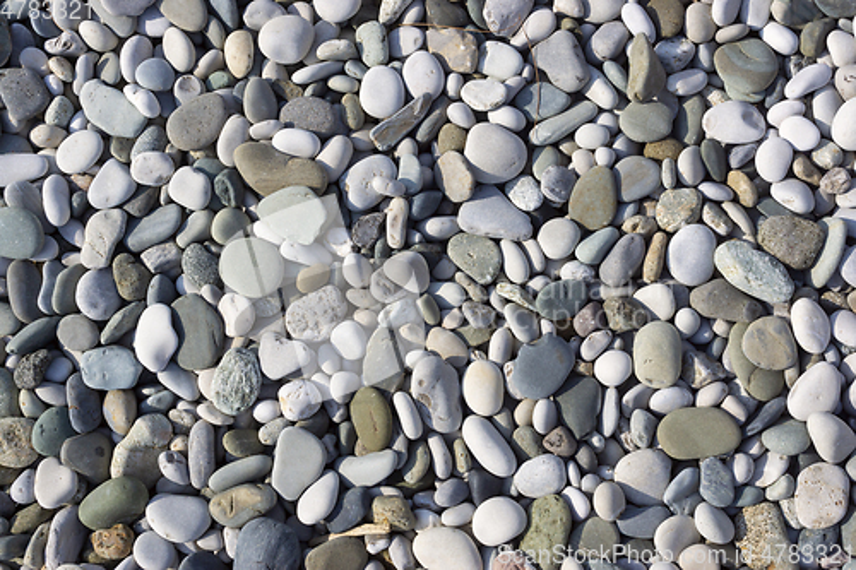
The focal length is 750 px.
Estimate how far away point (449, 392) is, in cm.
57.6
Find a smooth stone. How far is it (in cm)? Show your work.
Position in the image: (697, 433)
Edge pixels: (658, 433), (738, 432)
Span in pixels = √((738 - 658)² + (433 - 432)²) = 80 px
Physical span ≈ 6.0 cm
Depth = focal length · physical span / span in pixels = 750 · 6.0 / 80 = 56.2 cm
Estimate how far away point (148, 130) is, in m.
0.619
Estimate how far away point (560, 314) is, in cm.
58.4
